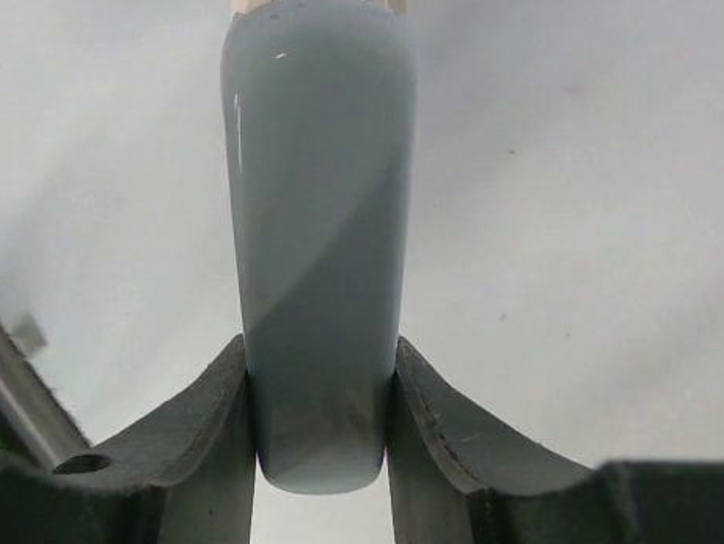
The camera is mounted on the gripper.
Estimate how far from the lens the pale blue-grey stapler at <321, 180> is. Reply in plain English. The camera is 92mm from the pale blue-grey stapler at <321, 180>.
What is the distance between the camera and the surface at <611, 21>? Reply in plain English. About 197mm from the camera.
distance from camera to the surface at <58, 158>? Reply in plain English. That's 262mm.
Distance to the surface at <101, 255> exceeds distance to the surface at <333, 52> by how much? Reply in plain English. 178mm.
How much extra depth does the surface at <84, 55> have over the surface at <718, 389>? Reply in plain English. 59mm farther.
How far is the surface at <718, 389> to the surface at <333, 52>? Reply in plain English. They're about 174mm apart.
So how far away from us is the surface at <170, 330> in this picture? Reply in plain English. That's 252mm.
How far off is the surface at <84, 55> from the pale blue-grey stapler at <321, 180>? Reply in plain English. Roughly 213mm.
